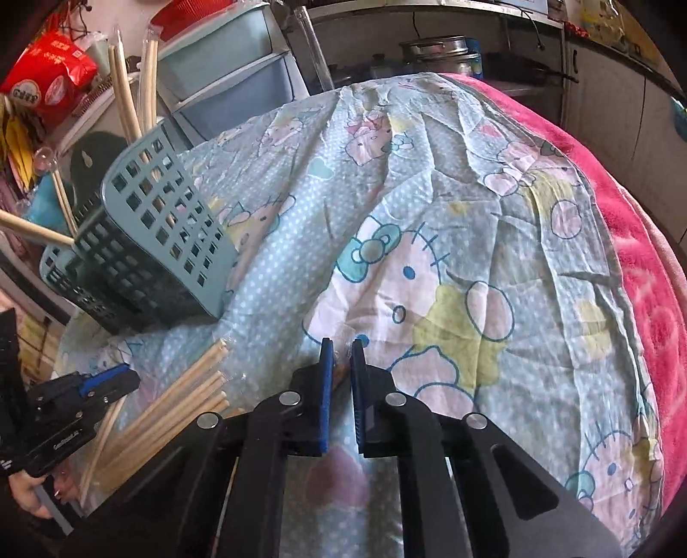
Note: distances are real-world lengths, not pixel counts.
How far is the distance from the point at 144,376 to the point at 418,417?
0.201 metres

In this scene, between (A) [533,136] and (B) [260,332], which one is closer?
(B) [260,332]

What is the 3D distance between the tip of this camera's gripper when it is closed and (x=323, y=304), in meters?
0.029

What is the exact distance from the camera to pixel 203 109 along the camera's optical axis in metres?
0.488

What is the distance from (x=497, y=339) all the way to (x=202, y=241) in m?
0.187

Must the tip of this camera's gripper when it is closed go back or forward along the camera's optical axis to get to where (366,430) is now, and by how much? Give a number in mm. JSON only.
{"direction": "back", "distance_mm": 60}

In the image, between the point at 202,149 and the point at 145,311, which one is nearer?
the point at 145,311

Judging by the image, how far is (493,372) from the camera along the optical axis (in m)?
0.100

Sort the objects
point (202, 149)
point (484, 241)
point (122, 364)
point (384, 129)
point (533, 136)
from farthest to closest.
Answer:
point (202, 149) > point (384, 129) > point (533, 136) > point (122, 364) > point (484, 241)

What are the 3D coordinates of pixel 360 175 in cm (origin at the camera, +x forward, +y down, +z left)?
(21.1, -9.1, -1.6)

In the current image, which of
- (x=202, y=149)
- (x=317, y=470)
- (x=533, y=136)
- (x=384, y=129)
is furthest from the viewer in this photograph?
(x=202, y=149)

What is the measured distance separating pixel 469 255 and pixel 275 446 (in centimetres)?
12.9

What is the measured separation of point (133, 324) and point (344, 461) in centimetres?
21.3

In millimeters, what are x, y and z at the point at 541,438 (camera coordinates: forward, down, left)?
(75, 68, -88)

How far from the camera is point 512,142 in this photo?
0.610 feet

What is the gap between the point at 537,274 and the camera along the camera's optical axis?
0.379ft

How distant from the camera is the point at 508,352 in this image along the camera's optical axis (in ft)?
0.335

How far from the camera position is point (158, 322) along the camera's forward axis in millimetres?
180

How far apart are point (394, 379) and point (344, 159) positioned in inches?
7.99

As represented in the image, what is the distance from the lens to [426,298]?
129 millimetres

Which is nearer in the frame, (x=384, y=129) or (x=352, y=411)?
(x=352, y=411)

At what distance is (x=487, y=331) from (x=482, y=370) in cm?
2.0

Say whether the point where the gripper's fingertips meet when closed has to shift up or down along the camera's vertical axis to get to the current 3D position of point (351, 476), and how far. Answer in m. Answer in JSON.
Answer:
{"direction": "down", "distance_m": 0.049}

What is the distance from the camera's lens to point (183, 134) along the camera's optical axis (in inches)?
22.07

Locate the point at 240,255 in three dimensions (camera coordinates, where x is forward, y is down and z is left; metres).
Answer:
(0.198, -0.021, 0.080)

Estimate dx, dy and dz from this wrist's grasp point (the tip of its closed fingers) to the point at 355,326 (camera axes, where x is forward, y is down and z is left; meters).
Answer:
(0.004, -0.014, -0.006)

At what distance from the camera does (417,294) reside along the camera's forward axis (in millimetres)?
131
